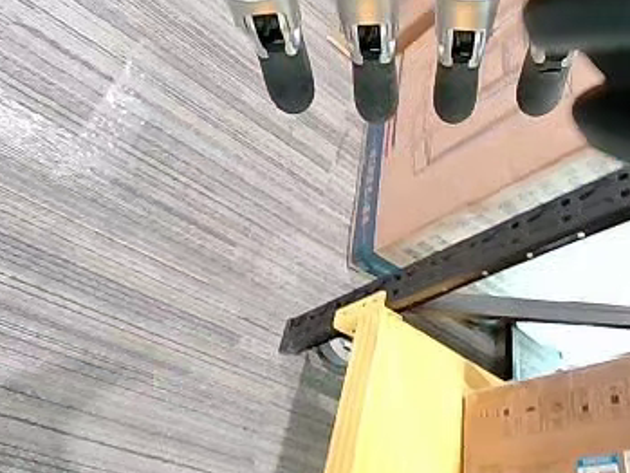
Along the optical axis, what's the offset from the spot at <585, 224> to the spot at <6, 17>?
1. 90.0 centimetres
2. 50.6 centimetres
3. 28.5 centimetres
3.
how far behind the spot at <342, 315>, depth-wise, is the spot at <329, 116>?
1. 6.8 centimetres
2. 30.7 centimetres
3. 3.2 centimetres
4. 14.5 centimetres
2.
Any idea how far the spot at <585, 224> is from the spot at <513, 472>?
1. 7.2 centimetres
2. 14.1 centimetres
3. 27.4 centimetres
3.
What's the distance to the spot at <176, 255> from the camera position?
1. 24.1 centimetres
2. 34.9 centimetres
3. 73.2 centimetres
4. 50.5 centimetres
3.
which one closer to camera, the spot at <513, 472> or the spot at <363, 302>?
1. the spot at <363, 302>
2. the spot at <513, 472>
2.
